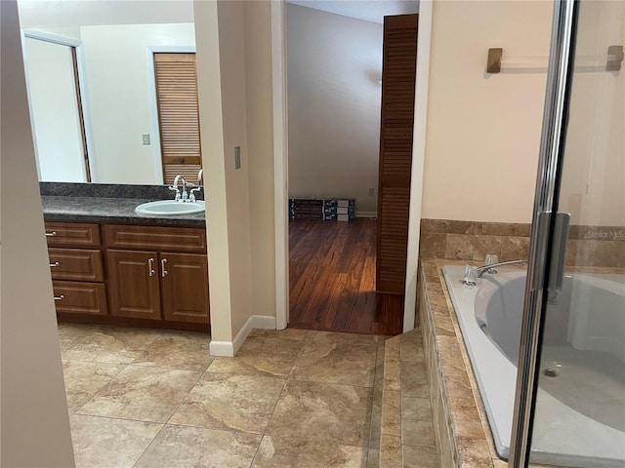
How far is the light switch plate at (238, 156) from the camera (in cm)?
281.1
